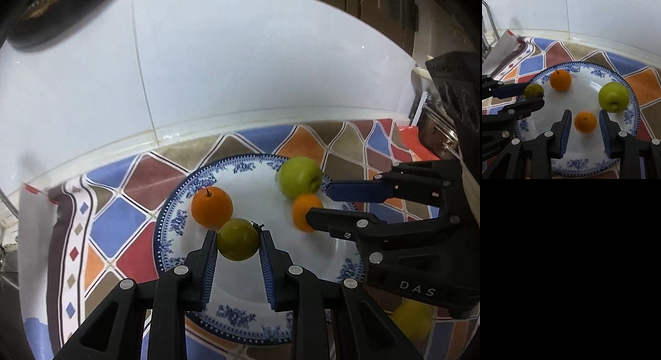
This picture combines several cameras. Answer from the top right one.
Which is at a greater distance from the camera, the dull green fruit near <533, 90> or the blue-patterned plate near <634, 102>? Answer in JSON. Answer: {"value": "blue-patterned plate"}
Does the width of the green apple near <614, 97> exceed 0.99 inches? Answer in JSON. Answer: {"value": true}
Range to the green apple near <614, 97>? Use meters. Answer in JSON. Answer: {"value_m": 0.154}
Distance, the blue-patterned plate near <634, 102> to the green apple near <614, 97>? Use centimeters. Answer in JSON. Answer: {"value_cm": 5.1}
